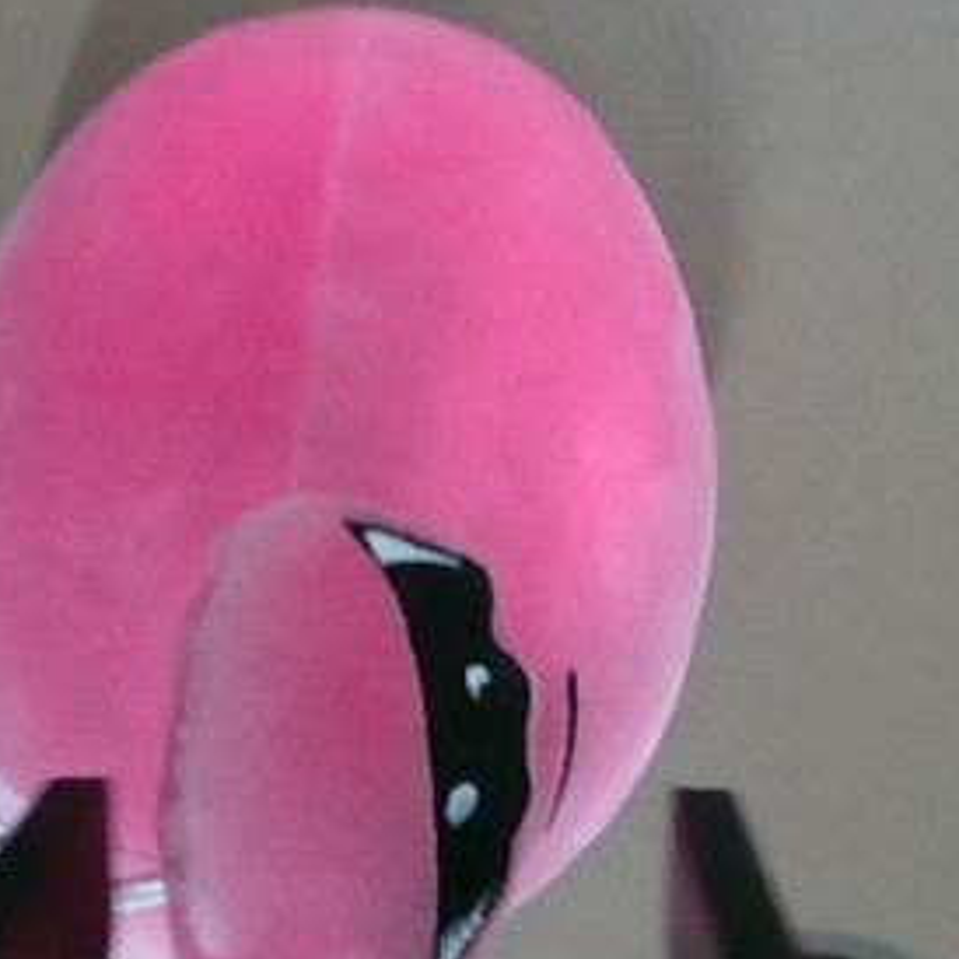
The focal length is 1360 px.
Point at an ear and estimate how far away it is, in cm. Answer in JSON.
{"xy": [337, 862], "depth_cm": 13.5}
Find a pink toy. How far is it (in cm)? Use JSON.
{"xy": [306, 488], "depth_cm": 16.7}
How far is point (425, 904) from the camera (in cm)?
14.0
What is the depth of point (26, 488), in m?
0.185
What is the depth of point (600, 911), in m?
0.348
